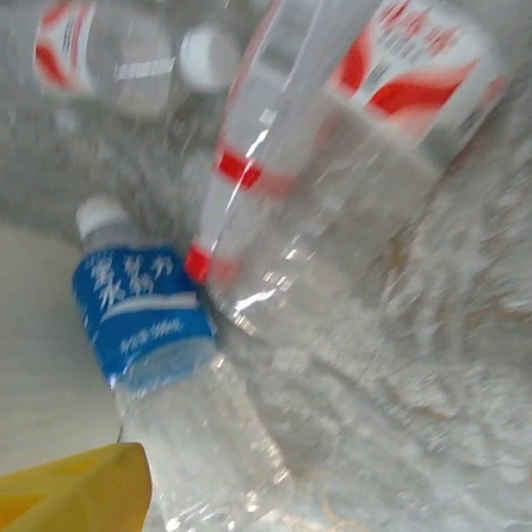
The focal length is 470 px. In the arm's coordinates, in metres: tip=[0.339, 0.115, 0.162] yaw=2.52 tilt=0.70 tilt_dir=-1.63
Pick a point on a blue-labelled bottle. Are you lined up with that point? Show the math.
Blue-labelled bottle: pixel (143, 316)
Spot straight below the gripper: (466, 395)
Gap right in the image ≈ -0.149 m
Gap up in the image ≈ 0.042 m
Image right, in the arm's axes = (cos(yaw), sin(yaw)) = (cos(2.52), sin(2.52)) = (-0.813, 0.582)
Image up, in the arm's axes = (-sin(yaw), cos(yaw)) = (-0.582, -0.813)
Move = gap right × image right + gap up × image up = -0.149 × (-0.813, 0.582) + 0.042 × (-0.582, -0.813) = (0.097, -0.121) m
New position = tip + move = (0.339, 0.115) + (0.097, -0.121) = (0.436, -0.006) m
Distance to move = √(0.097² + (-0.121)²) = 0.155 m
Lined up (within 0.02 m)? 0.155 ≥ 0.02, so no
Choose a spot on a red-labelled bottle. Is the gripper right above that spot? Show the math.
Red-labelled bottle: pixel (310, 178)
Spot straight below the gripper: (466, 395)
Gap right in the image ≈ -0.073 m
Gap up in the image ≈ 0.115 m
Image right, in the arm's axes = (cos(yaw), sin(yaw)) = (cos(2.52), sin(2.52)) = (-0.813, 0.582)
Image up, in the arm's axes = (-sin(yaw), cos(yaw)) = (-0.582, -0.813)
Move = gap right × image right + gap up × image up = -0.073 × (-0.813, 0.582) + 0.115 × (-0.582, -0.813) = (-0.008, -0.136) m
New position = tip + move = (0.339, 0.115) + (-0.008, -0.136) = (0.331, -0.021) m
Distance to move = √((-0.008)² + (-0.136)²) = 0.136 m
Lined up (within 0.02 m)? 0.136 ≥ 0.02, so no
